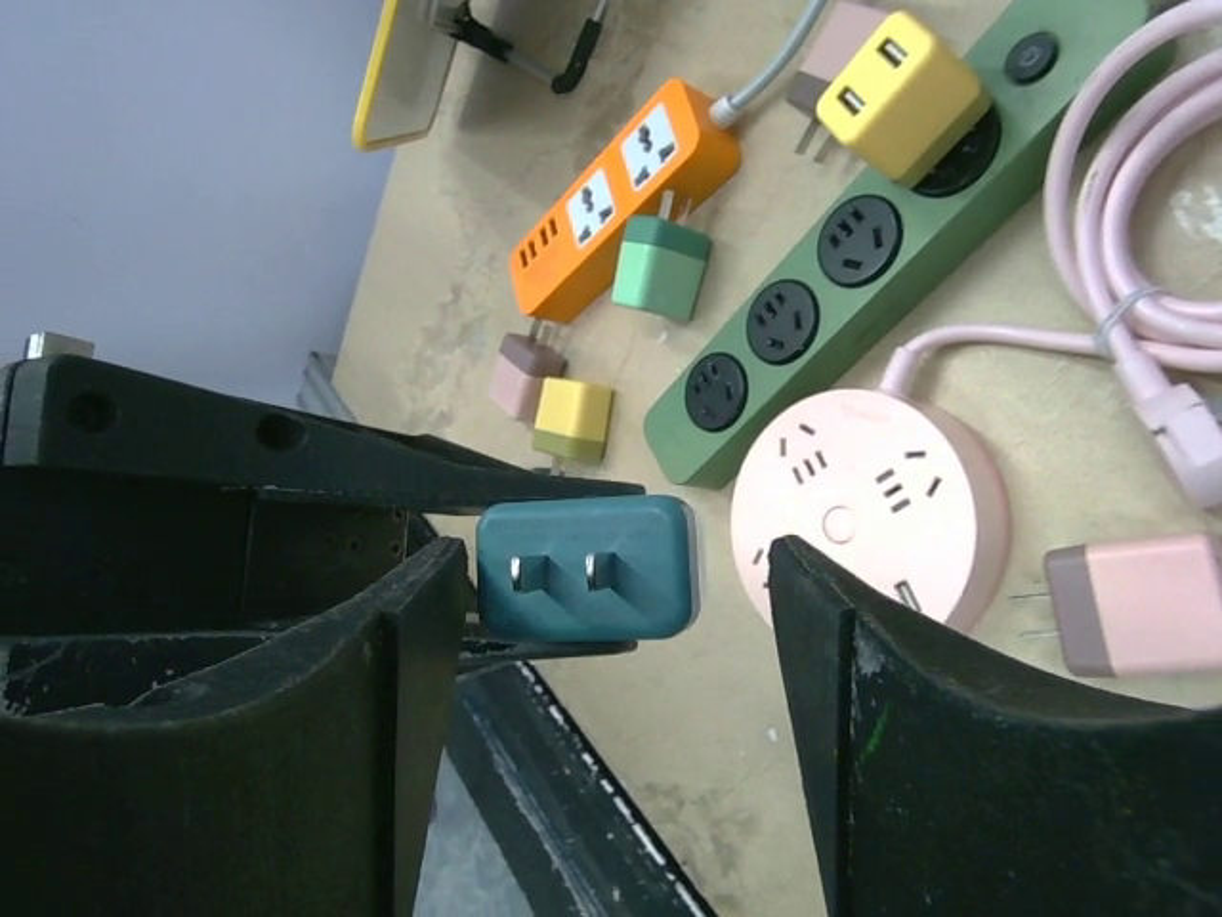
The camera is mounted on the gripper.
distance from the green power strip at column 888, row 243 to the orange power strip at column 673, row 148?
138 millimetres
Can the hand, opened 10 millimetres, get around the plug at column 575, row 572? True or false?
false
Which is closer to the camera if you compare the plug at column 575, row 572 and the orange power strip at column 673, row 148?
the plug
Check the length of the plug at column 575, row 572.
41 millimetres
